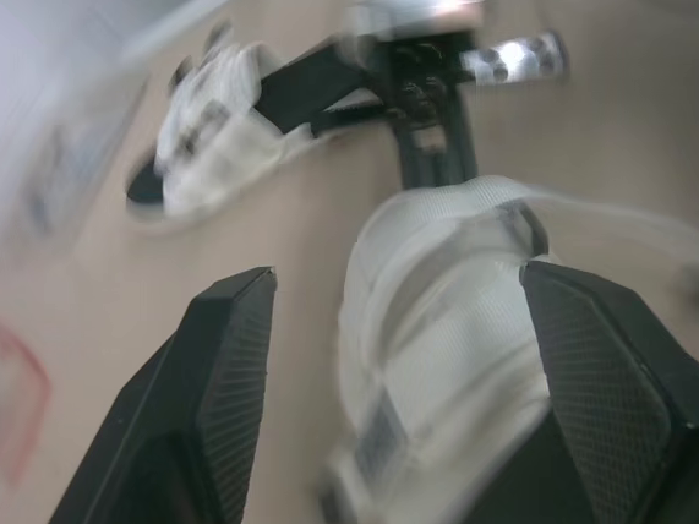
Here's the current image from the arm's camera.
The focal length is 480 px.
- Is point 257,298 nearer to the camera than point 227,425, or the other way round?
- It's point 227,425.
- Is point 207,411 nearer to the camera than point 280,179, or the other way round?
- It's point 207,411.
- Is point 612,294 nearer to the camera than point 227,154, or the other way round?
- It's point 612,294.
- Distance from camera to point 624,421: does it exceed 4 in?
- No
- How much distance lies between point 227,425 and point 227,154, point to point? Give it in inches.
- My estimate is 12 in.
